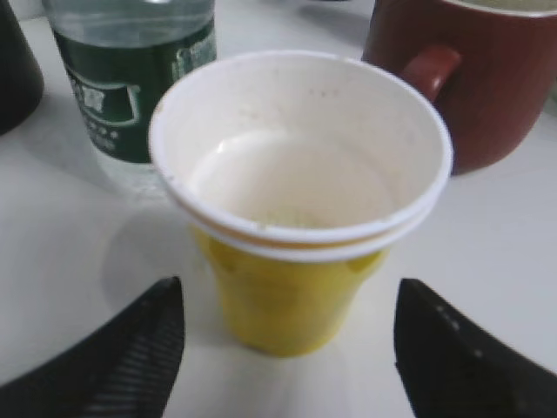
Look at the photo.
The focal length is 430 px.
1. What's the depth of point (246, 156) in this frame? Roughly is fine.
14 cm
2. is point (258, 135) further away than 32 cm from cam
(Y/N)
N
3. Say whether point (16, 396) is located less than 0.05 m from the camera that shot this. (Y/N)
N
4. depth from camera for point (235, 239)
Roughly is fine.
9 cm
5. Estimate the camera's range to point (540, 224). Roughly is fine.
20 cm
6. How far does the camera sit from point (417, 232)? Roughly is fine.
19 cm
